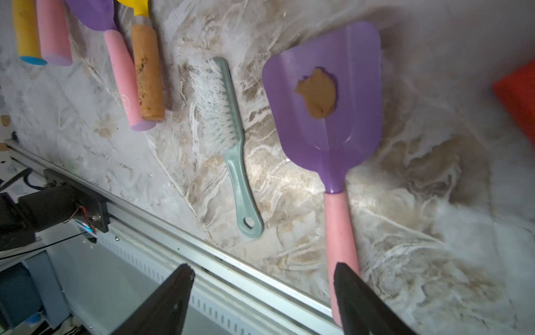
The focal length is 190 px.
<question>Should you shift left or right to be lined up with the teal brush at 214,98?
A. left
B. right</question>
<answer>A. left</answer>
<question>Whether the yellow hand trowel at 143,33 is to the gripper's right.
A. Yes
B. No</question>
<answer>B. No</answer>
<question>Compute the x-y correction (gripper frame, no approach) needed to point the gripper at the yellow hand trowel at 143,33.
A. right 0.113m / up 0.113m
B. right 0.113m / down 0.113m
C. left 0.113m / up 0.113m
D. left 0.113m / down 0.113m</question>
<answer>C. left 0.113m / up 0.113m</answer>
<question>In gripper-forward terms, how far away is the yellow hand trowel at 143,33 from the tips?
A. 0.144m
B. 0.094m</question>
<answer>A. 0.144m</answer>
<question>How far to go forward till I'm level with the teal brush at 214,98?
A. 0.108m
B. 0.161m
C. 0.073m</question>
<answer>A. 0.108m</answer>
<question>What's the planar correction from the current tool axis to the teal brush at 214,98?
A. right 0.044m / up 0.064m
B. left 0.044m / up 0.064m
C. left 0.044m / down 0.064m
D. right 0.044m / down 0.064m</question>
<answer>B. left 0.044m / up 0.064m</answer>
